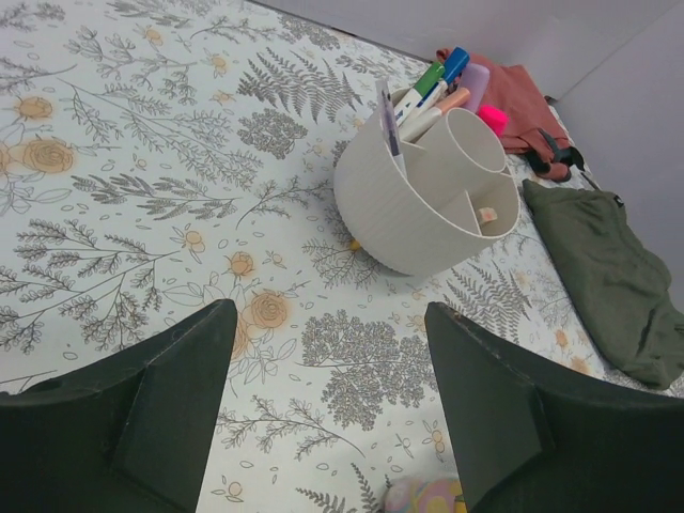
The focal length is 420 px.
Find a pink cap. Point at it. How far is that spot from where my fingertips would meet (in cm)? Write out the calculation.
Where the fingertips would meet: at (329, 311), depth ≈ 14.9 cm
Pink cap: at (490, 114), depth ≈ 34.0 cm
Ahead = object depth − fingertip depth = 34.0 − 14.9 = 19.1 cm
Right of the fingertips ≈ 12.9 cm
Down from the fingertips ≈ -13.7 cm
Distance = √(ahead² + right² + down²) = √(19.1² + 12.9² + (-13.7)²) = 26.8 cm
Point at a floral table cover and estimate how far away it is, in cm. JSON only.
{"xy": [176, 130], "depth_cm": 33.1}
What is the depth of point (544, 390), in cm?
7.3
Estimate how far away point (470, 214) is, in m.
0.32
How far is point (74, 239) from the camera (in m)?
0.26
